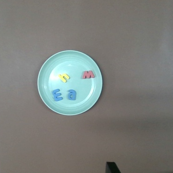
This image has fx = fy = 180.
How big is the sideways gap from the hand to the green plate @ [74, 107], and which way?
right by 4.3 cm

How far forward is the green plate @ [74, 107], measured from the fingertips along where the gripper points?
42.1 cm

